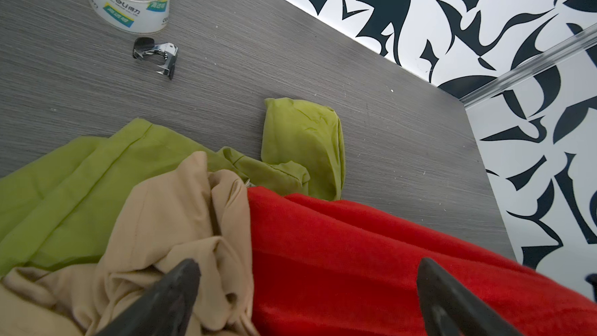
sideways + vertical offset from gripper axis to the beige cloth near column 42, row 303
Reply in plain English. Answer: To center the beige cloth near column 42, row 303 on the tool axis, the gripper moves 18.0 cm to the left and 7.4 cm down.
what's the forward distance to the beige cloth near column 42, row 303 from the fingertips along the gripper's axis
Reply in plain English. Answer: Measured along the approach axis, the fingertips are short of the beige cloth near column 42, row 303 by 3.4 cm.
